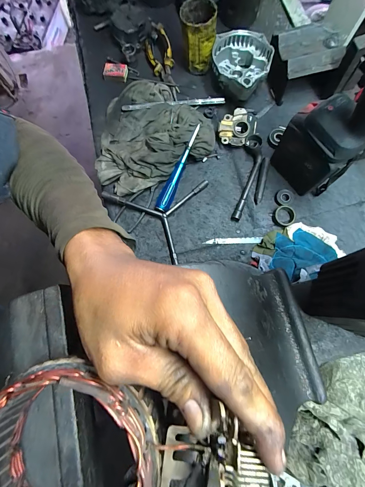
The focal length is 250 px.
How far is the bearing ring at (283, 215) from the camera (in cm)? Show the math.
Edge pixels: (271, 216), (296, 216)
Real size across the view ≈ 4.8 cm
Size in pixels = 296 - 271 = 25 px
Distance = focal length × real size / size in pixels = 250 × 4.8 / 25 = 48.0 cm
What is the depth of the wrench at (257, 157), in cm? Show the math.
Edge pixels: (254, 134), (237, 222)
Real size across the view ≈ 18.1 cm
Size in pixels = √((254 - 237)² + (222 - 134)²) = 90 px
Distance = focal length × real size / size in pixels = 250 × 18.1 / 90 = 50.3 cm
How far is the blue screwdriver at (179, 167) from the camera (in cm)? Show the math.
Edge pixels: (200, 124), (157, 210)
Real size across the view ≈ 19.7 cm
Size in pixels = √((200 - 157)² + (210 - 124)²) = 96 px
Distance = focal length × real size / size in pixels = 250 × 19.7 / 96 = 51.3 cm
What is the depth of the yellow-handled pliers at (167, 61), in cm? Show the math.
Edge pixels: (158, 23), (174, 98)
Real size across the view ≈ 18.0 cm
Size in pixels = √((174 - 158)² + (98 - 23)²) = 77 px
Distance = focal length × real size / size in pixels = 250 × 18.0 / 77 = 58.4 cm
